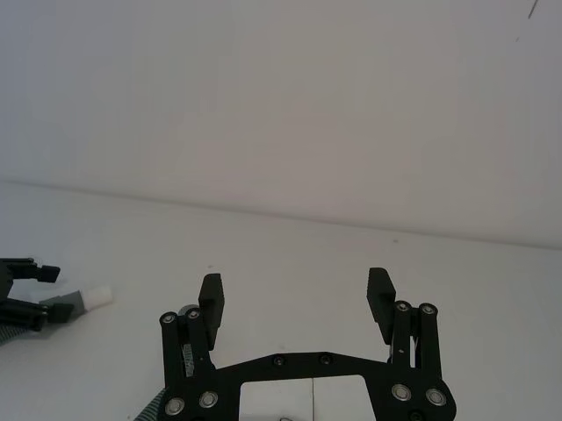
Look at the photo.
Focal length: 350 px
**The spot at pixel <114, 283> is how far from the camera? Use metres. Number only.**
0.412

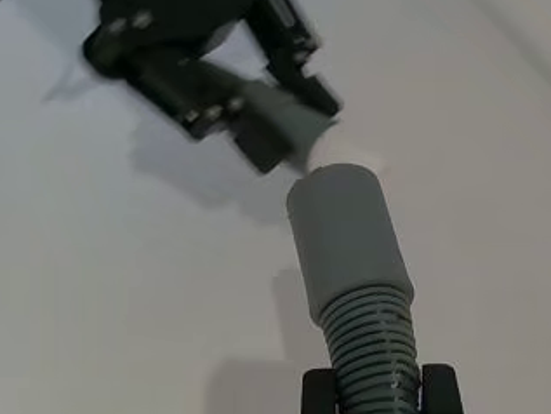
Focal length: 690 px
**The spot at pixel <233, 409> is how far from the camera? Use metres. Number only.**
0.301

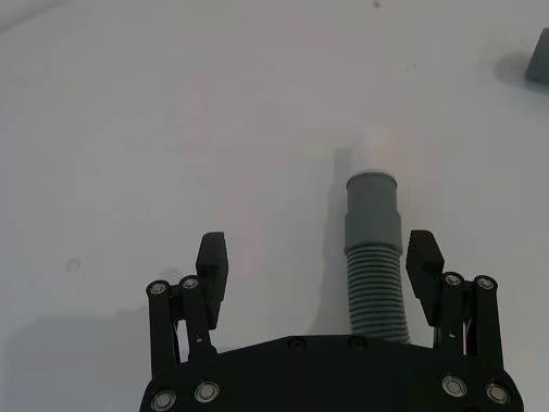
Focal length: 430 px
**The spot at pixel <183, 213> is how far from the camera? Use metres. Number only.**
0.250

